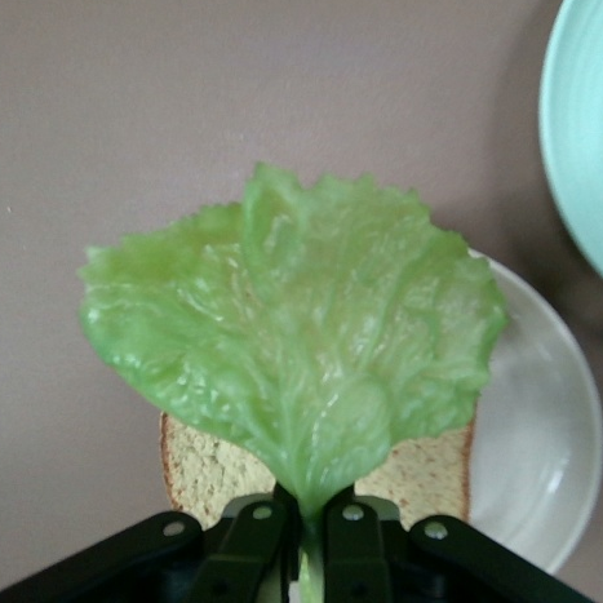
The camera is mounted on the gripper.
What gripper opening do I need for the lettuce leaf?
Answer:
83 millimeters
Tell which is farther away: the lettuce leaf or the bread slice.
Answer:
the bread slice
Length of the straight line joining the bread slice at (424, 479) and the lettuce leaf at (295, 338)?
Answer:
141 millimeters
